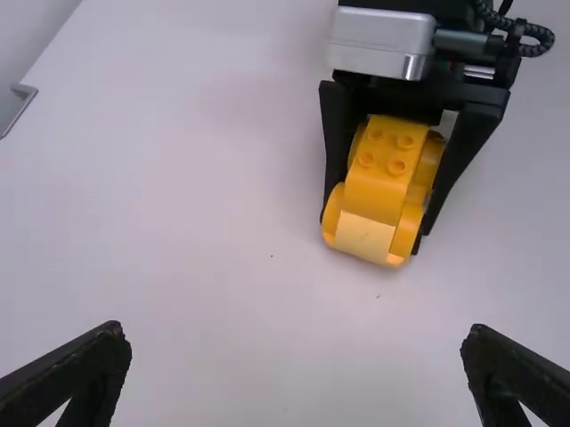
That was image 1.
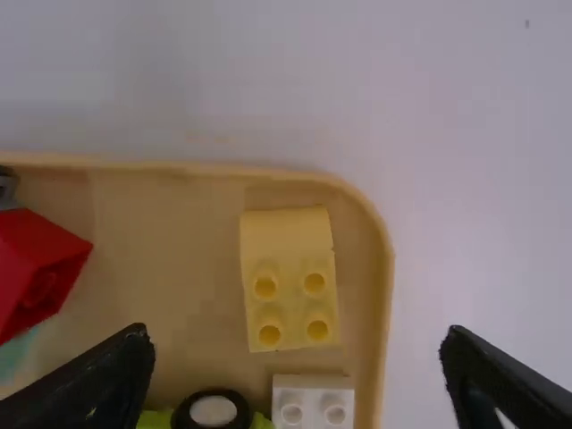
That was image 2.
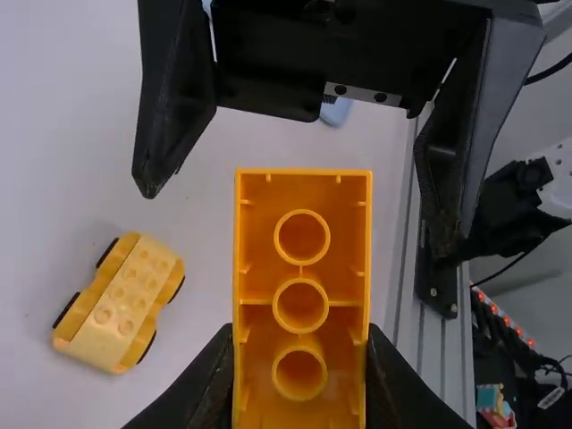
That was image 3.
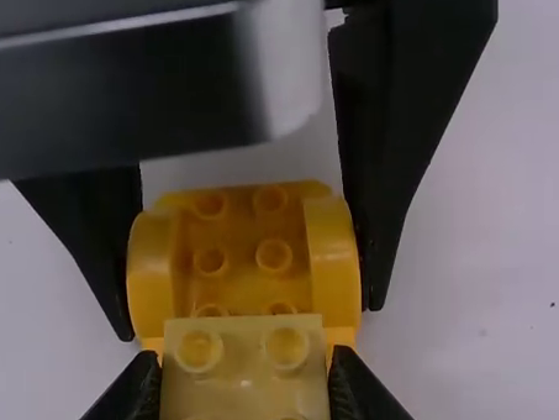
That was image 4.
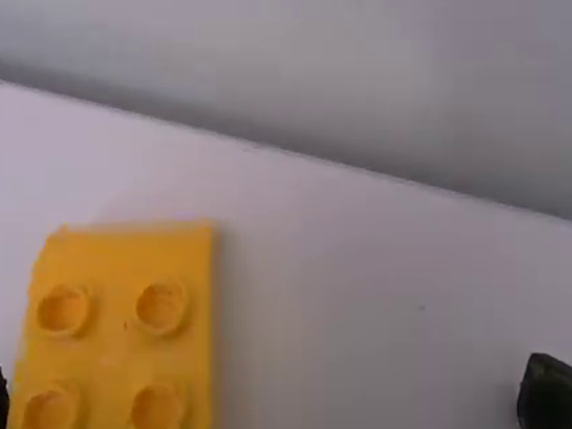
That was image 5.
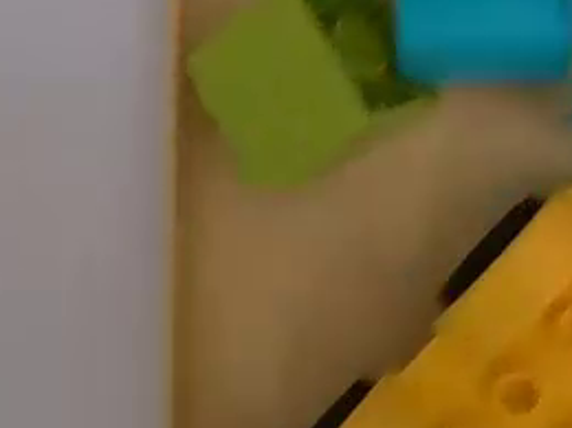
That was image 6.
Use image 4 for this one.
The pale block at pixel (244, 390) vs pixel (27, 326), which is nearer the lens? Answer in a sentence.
That's the pale block at pixel (244, 390).
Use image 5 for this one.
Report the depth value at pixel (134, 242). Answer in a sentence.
That's 9.7 cm.
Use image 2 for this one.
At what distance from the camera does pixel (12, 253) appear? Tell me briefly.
Maybe 10.5 cm.
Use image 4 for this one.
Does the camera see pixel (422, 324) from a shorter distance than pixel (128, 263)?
no
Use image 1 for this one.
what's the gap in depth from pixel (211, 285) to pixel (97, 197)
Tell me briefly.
Something like 4.3 cm.
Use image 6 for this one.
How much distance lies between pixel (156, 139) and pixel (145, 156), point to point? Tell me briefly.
About 0.5 cm, straight-line.
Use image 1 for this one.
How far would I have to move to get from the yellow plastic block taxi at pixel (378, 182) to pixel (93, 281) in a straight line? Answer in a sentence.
It comes to 21.7 cm.
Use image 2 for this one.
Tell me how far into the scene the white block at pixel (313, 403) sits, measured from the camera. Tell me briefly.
Approximately 13.4 cm.
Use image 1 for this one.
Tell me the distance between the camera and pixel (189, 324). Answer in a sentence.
I'd estimate 23.3 cm.
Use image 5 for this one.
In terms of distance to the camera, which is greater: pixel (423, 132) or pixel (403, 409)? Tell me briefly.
Looks like pixel (423, 132).
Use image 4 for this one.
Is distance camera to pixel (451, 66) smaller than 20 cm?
yes
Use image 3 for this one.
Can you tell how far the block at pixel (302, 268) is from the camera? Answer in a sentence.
I'd say 8.9 cm.
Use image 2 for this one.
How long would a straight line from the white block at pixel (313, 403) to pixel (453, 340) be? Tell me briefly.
6.9 cm
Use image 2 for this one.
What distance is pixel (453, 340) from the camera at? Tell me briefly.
8.8 cm.
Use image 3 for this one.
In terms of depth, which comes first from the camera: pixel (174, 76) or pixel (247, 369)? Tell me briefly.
Should be pixel (247, 369).
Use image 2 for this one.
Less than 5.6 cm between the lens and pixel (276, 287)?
no
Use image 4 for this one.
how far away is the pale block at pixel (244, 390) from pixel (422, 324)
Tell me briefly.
Around 6.7 cm, point to point.
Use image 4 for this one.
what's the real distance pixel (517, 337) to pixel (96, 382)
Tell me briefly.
Estimated: 11.6 cm.
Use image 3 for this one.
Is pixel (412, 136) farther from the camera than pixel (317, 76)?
yes
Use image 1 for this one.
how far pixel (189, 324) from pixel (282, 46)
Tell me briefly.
About 24.9 cm, straight-line.
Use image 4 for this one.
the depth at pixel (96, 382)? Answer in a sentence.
Pixel (96, 382) sits about 13.0 cm away.
